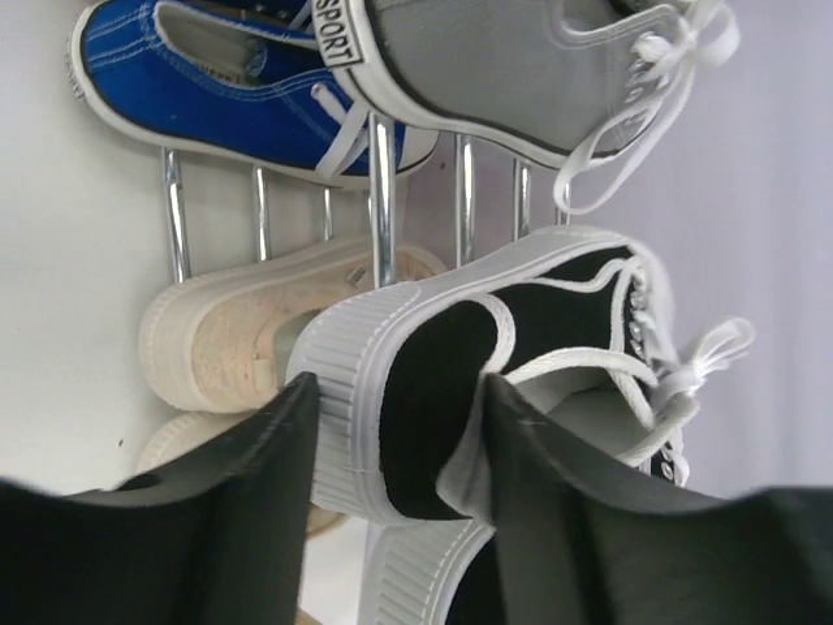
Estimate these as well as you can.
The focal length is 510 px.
Q: If the arm swaps the places of the black-and-white canvas sneaker at pixel x=565, y=313 and the blue shoe at pixel x=186, y=77, which way does the black-and-white canvas sneaker at pixel x=565, y=313 travel in the image, left or right?
A: left
Q: A vertical partition drawn in the image halfway between the black-and-white canvas sneaker at pixel x=565, y=313 and the blue shoe at pixel x=186, y=77 splits the picture in two. Which part holds the black-and-white canvas sneaker at pixel x=565, y=313: right or left?
A: right
